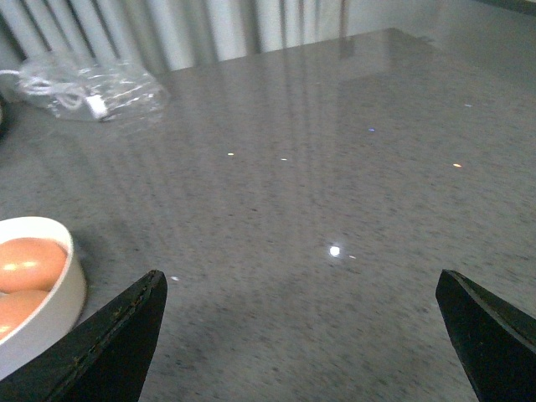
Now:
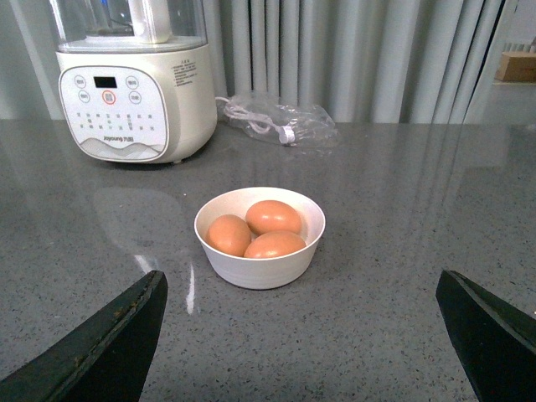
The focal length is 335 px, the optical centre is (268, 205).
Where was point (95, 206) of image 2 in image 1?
out of view
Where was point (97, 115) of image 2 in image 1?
out of view
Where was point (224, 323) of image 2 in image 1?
out of view
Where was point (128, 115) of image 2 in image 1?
out of view
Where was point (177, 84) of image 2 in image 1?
out of view
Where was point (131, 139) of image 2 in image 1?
out of view
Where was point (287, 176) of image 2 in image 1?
[92, 170]
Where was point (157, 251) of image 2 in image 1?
out of view
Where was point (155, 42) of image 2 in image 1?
out of view
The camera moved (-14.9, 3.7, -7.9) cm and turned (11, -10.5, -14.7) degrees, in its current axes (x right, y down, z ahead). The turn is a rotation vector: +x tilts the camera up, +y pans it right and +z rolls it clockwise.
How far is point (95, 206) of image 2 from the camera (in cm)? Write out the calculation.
Match in image 1: out of view, so can't triangulate
Depth: about 42.0 cm
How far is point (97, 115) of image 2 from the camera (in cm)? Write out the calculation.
Match in image 1: out of view, so can't triangulate
Depth: about 45.6 cm
